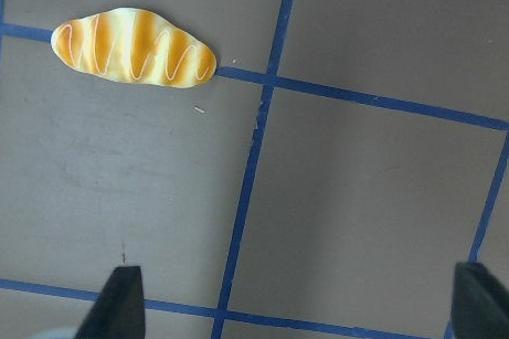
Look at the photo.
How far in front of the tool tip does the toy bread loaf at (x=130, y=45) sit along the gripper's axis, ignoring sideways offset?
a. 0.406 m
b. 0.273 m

b

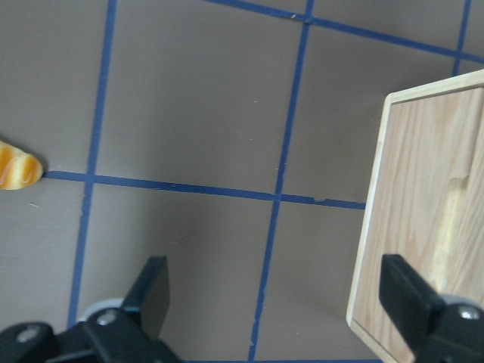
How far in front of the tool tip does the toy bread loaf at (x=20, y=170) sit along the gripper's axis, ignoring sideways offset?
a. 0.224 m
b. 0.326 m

a

